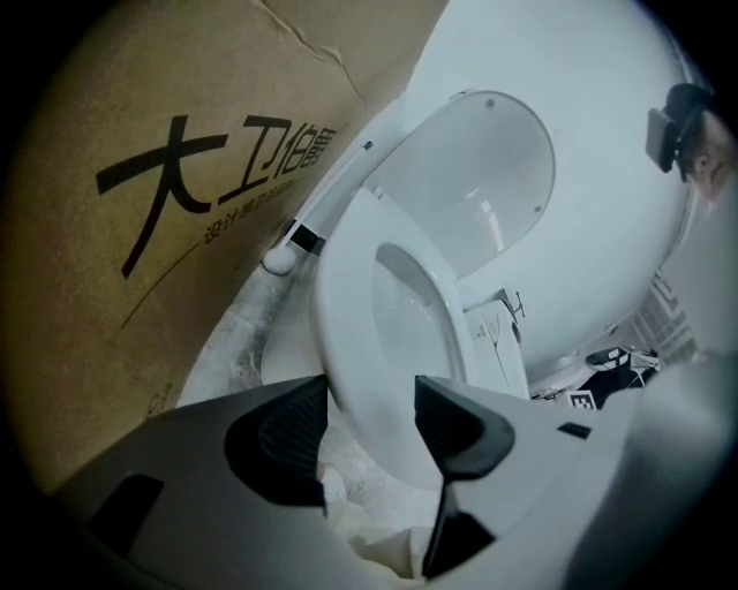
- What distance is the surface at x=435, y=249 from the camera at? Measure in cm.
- 39.2 centimetres
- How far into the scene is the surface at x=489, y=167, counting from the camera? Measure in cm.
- 26.6 centimetres
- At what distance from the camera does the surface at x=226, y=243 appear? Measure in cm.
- 17.0 centimetres
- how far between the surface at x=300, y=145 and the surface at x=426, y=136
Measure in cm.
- 22.1 centimetres
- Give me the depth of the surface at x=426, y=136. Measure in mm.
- 238 millimetres
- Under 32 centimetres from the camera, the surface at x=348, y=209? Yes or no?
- Yes
